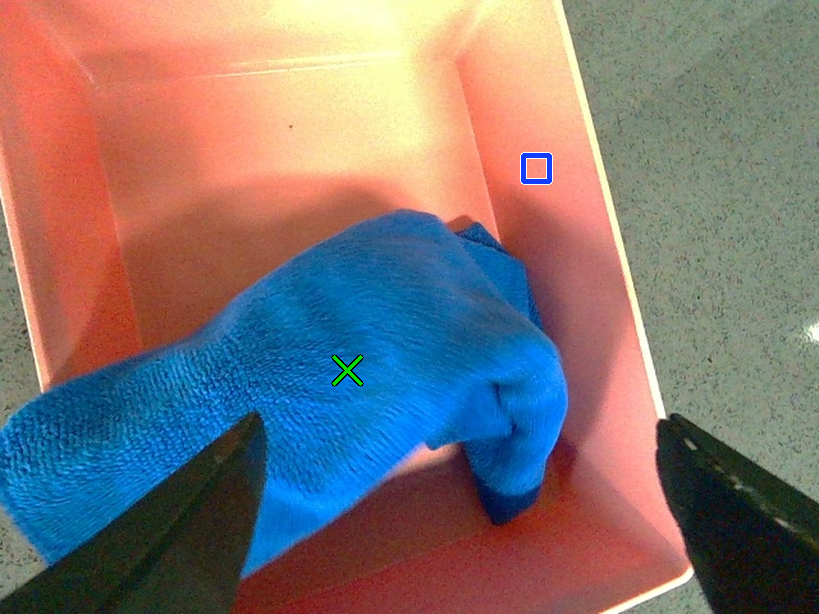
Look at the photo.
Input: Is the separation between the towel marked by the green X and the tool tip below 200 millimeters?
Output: yes
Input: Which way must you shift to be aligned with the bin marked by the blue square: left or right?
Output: right
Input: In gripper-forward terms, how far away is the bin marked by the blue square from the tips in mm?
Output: 197 millimeters
